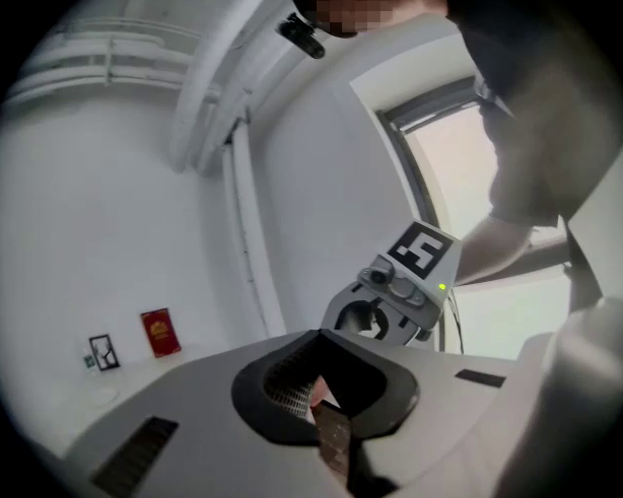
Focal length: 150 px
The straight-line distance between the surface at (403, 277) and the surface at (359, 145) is 576 mm.
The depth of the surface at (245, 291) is 794 mm.
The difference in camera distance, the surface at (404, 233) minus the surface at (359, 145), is -356 mm.
